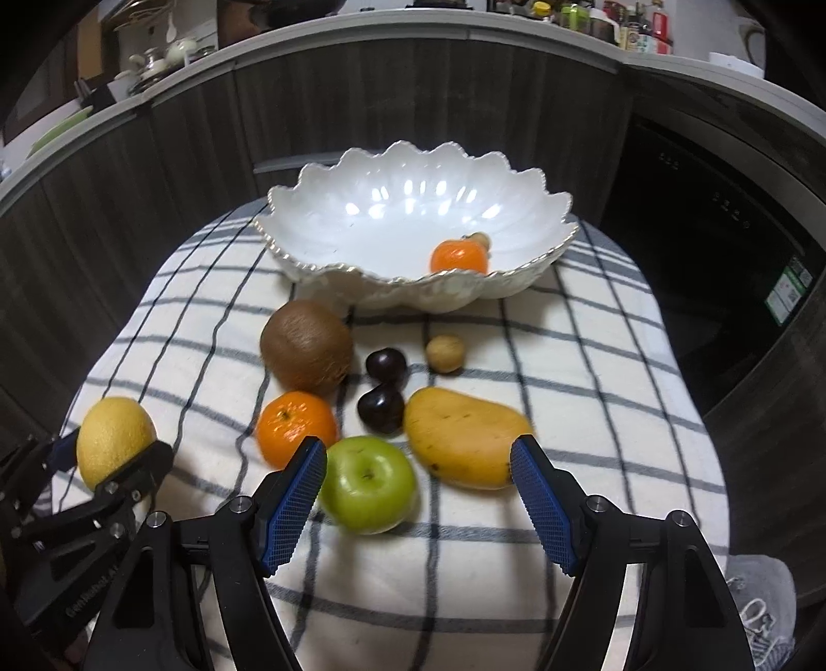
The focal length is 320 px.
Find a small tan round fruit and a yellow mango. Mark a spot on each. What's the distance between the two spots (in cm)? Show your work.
Small tan round fruit: pixel (445, 350), depth ≈ 20.2 cm
Yellow mango: pixel (463, 436), depth ≈ 15.0 cm
Offset in the image plane ≈ 4.3 cm
Depth offset = 20.2 - 15.0 = 5.2 cm
Straight-line distance = sqrt(offset in the image plane^2 + depth offset^2) = sqrt(4.3^2 + 5.2^2) = 6.7 cm
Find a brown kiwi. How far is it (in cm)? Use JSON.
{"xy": [305, 343], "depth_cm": 17.4}
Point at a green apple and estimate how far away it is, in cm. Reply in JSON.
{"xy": [368, 490], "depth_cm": 12.4}
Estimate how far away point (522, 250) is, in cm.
27.5
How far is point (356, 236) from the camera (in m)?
0.310
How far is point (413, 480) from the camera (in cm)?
13.5
